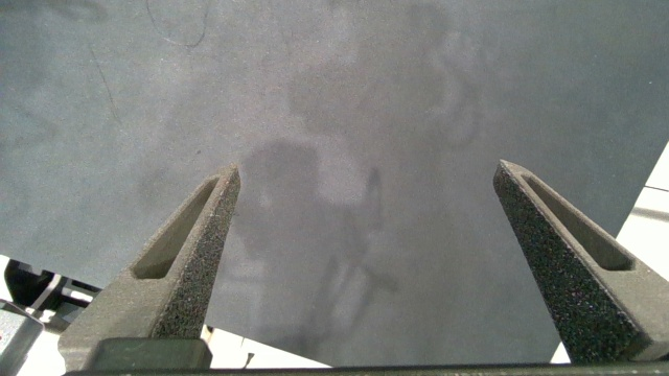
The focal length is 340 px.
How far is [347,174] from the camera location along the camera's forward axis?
11.76 inches

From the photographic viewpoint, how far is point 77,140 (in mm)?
263

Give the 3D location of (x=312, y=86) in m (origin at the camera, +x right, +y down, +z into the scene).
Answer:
(-0.023, -0.086, 0.283)

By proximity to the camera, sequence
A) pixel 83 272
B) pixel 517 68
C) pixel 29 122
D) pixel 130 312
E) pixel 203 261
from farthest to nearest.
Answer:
pixel 517 68
pixel 83 272
pixel 29 122
pixel 203 261
pixel 130 312

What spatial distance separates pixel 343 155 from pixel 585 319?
0.231 m

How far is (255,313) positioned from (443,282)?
0.180 m

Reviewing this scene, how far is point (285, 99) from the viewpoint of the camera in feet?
0.924

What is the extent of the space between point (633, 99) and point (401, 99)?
23.5cm

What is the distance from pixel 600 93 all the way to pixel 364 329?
32.0 centimetres

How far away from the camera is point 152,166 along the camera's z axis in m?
0.274

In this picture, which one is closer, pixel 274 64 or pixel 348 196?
pixel 274 64

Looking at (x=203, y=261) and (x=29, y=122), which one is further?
(x=29, y=122)

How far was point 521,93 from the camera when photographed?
0.311m

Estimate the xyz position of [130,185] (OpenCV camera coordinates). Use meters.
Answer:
(-0.169, -0.003, 0.274)

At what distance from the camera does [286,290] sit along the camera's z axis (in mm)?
307

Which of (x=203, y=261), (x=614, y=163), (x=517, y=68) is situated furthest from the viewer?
(x=614, y=163)

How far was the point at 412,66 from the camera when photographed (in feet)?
0.960

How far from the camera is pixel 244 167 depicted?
11.21 inches

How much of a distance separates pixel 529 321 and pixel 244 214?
307 mm

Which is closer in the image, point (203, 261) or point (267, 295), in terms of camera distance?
point (203, 261)

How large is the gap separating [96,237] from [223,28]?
0.650ft

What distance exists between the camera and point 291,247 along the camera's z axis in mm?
301

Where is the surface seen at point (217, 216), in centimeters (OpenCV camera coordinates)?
(-3.7, 0.9, 10.5)
